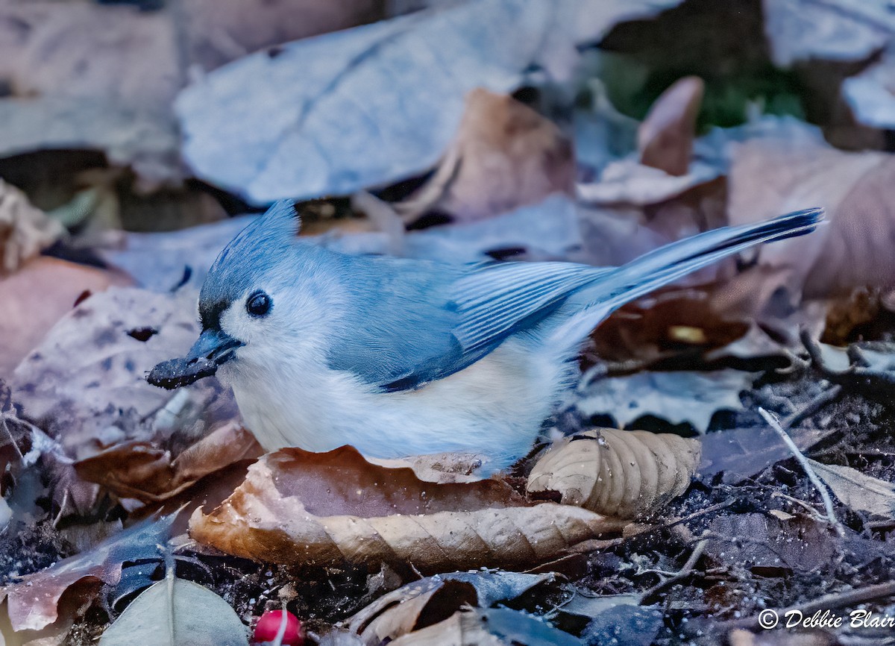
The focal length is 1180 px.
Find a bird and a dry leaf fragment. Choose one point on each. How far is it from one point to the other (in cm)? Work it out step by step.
Bird: pixel (415, 340), depth: about 27.0 cm
Dry leaf fragment: pixel (383, 518), depth: about 25.2 cm
Offset in the image plane: about 3.8 cm
Depth offset = 27.0 - 25.2 = 1.8 cm
Distance = sqrt(offset in the image plane^2 + depth offset^2) = sqrt(3.8^2 + 1.8^2) = 4.2 cm
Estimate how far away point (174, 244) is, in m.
0.28
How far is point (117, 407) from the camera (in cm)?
27.3
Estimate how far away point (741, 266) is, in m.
0.28
